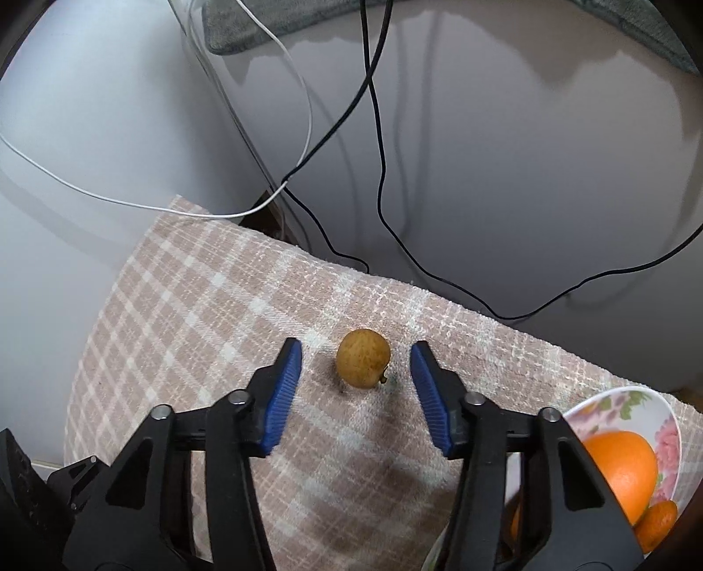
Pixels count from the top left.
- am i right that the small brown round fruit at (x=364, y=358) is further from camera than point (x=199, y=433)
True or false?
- True.
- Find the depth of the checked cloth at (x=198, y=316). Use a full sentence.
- The z-distance from the camera to the checked cloth at (x=198, y=316) is 17.7 cm.
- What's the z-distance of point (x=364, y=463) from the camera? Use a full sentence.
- The depth of point (x=364, y=463) is 11.7 cm.
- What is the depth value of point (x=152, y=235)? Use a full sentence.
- Looking through the camera, point (x=152, y=235) is about 23.9 cm away.
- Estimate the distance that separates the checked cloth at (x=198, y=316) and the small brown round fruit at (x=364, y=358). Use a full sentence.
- The small brown round fruit at (x=364, y=358) lies at a distance from the checked cloth at (x=198, y=316) of about 13.4 cm.
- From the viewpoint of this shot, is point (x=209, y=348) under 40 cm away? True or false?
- True.
